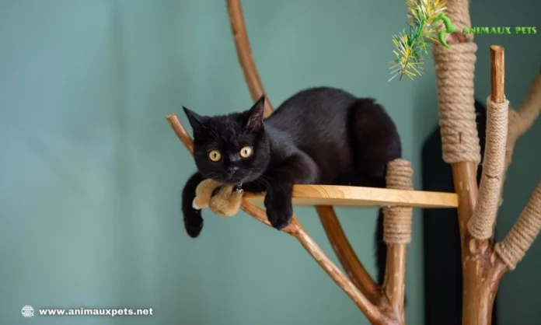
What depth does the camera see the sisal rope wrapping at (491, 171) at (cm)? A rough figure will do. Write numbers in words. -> one hundred twenty-five centimetres
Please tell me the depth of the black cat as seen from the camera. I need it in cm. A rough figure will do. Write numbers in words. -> one hundred thirty-six centimetres
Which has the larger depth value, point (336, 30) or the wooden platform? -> point (336, 30)
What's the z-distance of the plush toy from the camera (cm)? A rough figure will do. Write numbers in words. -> one hundred twenty-eight centimetres
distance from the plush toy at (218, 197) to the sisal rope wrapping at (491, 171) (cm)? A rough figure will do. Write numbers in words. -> forty-four centimetres
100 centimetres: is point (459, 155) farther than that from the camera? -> yep
